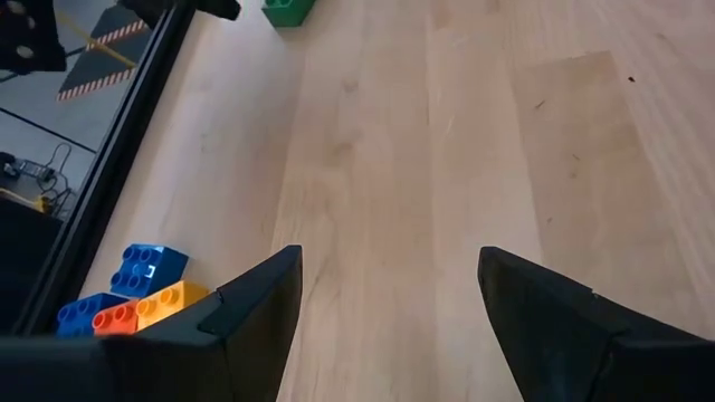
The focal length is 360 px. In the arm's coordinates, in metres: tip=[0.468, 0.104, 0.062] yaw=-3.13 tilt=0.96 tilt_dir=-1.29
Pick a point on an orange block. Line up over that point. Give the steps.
Orange block: at (115, 319)
Going straight down, the gripper lands at: (436, 318)
Offset right in the image ≈ -0.173 m
Offset up in the image ≈ 0.011 m
Image right, in the arm's axes = (cos(yaw), sin(yaw)) = (cos(-3.13), sin(-3.13)) = (-1.000, -0.012)
Image up, in the arm's axes = (-sin(yaw), cos(yaw)) = (0.012, -1.000)
Move = offset right * image right + offset up * image up = -0.173 * (-1.000, -0.012) + 0.011 * (0.012, -1.000) = (0.173, -0.009) m
Goal = tip + move = (0.468, 0.104) + (0.173, -0.009) = (0.641, 0.095) m
Distance to move = sqrt(0.173^2 + (-0.009)^2) = 0.173 m
Lined up already (within 0.02 m)? 0.173 >= 0.02, so no
